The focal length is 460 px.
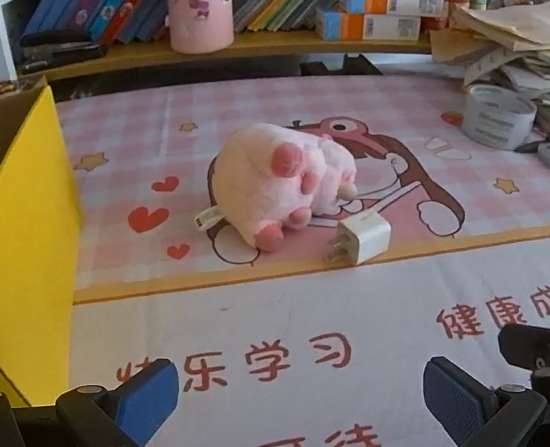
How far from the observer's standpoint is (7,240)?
19.0cm

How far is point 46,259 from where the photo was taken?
24.6cm

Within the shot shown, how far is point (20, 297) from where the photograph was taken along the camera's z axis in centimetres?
19.4

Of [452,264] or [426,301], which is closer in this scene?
[426,301]

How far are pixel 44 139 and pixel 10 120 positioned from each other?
48 mm

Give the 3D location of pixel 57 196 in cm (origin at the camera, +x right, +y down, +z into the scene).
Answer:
(-14.7, -2.0, 28.5)

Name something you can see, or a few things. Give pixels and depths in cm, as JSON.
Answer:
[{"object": "yellow box", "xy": [19, 240], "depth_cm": 20.7}, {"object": "desk mat", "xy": [300, 309], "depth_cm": 27.7}, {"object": "white charger plug", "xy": [362, 239], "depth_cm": 29.1}, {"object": "pink plush paw", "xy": [287, 159], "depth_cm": 28.0}]

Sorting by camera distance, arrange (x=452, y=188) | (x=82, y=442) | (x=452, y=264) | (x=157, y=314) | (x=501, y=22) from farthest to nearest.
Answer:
(x=501, y=22) → (x=452, y=188) → (x=452, y=264) → (x=157, y=314) → (x=82, y=442)

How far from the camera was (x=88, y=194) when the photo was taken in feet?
1.252

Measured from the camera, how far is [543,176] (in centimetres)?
39.7

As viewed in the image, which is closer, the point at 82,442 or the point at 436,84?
the point at 82,442

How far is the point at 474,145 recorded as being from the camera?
0.440 meters

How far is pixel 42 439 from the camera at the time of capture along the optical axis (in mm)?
82

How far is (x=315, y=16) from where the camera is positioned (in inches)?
24.02

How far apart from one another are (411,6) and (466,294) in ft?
1.509

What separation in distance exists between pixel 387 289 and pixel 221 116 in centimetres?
28.8

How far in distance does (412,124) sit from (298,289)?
0.275m

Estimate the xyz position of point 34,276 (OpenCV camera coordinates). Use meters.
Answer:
(-0.129, 0.026, 0.221)
